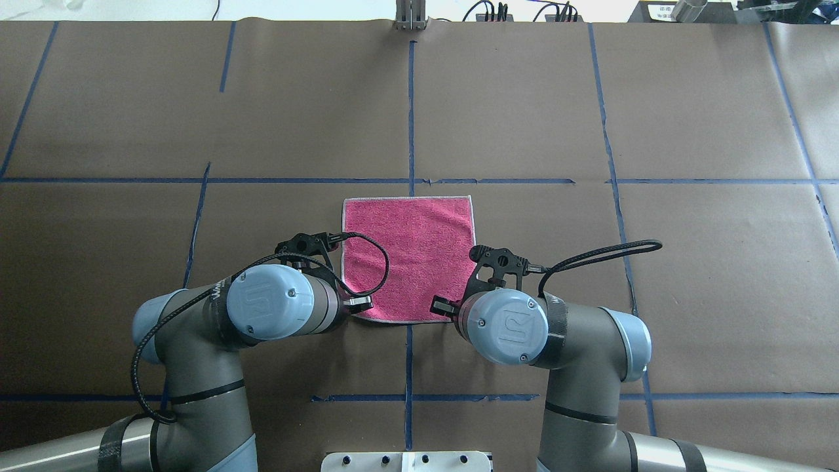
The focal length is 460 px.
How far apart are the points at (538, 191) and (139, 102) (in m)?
0.840
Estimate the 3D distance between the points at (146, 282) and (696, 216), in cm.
102.5
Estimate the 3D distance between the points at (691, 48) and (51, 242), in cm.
136.7
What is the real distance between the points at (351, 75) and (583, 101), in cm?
49.8
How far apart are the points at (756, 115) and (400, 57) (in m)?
0.756
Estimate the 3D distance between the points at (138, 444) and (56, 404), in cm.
42.4
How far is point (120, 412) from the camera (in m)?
0.737
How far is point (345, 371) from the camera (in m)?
0.768
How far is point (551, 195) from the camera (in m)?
0.891
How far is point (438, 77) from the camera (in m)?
0.984
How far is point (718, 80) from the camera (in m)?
0.986
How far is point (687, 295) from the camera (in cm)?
82.0
